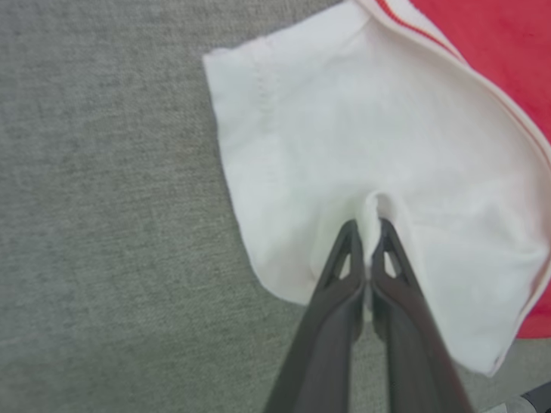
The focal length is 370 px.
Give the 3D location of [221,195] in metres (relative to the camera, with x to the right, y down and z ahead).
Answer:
(-0.016, -0.003, 0.118)

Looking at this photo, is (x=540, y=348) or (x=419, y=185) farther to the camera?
(x=540, y=348)

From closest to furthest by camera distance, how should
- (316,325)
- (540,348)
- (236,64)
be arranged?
1. (316,325)
2. (236,64)
3. (540,348)

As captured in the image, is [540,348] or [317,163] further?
[540,348]

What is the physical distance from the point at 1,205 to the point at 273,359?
0.294 feet

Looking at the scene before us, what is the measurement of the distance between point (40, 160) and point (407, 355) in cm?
10.5

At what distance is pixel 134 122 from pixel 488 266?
0.120m

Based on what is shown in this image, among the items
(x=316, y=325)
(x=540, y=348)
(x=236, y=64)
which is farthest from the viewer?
(x=540, y=348)

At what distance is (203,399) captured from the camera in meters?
0.126

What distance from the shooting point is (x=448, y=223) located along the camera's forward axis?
11.5cm

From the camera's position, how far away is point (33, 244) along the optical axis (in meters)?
0.113

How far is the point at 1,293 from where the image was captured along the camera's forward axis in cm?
11.4

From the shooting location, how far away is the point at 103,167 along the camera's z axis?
113mm

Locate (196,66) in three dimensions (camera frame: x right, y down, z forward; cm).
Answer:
(-2.2, -4.0, 11.3)

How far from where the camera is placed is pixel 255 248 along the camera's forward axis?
0.120m

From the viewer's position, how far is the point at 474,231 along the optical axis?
0.115 meters

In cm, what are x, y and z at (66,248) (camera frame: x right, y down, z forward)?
(-5.7, 1.2, 11.4)

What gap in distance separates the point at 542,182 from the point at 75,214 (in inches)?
5.84

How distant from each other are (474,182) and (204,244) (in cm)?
9.1

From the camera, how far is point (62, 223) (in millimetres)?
113

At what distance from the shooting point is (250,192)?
118 mm

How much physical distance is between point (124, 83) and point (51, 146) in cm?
2.6

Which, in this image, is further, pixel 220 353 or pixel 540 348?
pixel 540 348
